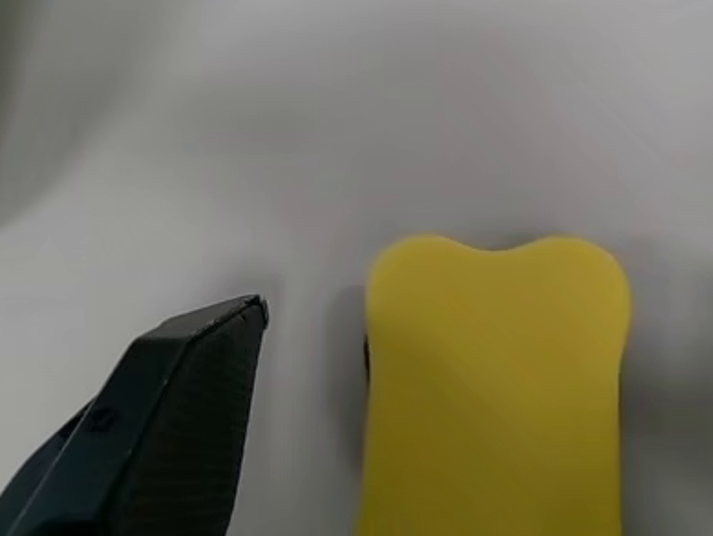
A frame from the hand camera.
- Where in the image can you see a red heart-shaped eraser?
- Red heart-shaped eraser not visible
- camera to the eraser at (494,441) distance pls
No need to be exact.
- 0.09 metres
